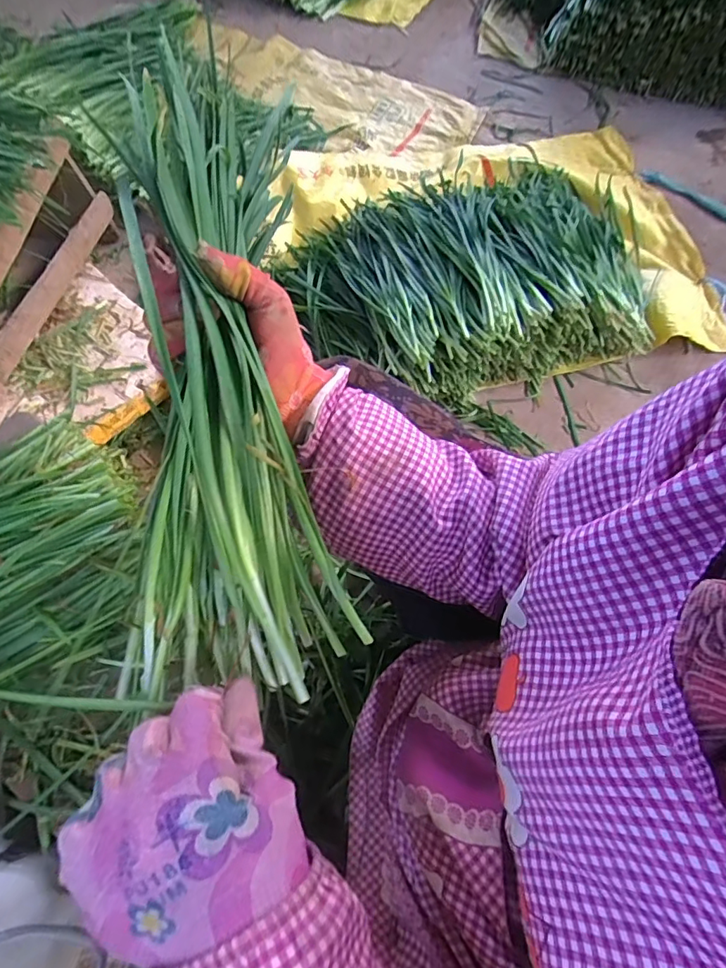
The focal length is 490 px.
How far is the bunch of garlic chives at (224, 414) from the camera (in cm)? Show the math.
Edge pixels: (163, 30), (168, 689)
Real size ≈ 40.9 cm
Size in the image = √((168 - 163)² + (689 - 30)²) = 659 px
Distance = focal length · real size / size in the image = 490 · 40.9 / 659 = 30.4 cm
